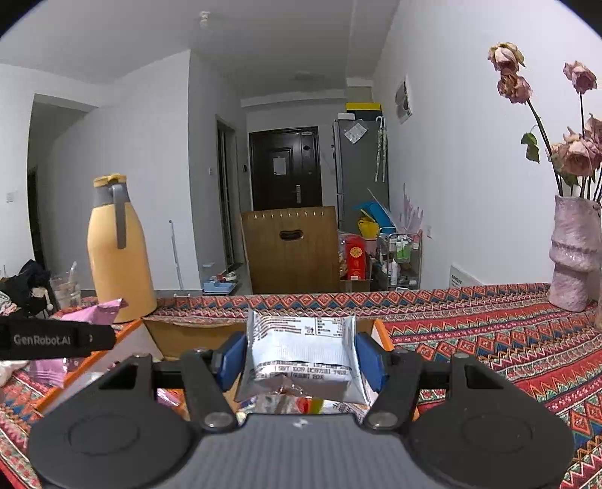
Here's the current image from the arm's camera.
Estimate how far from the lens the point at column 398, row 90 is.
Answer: 6.1ft.
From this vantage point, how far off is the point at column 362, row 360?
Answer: 0.4ft.
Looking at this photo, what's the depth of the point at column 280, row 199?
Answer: 15.3ft.
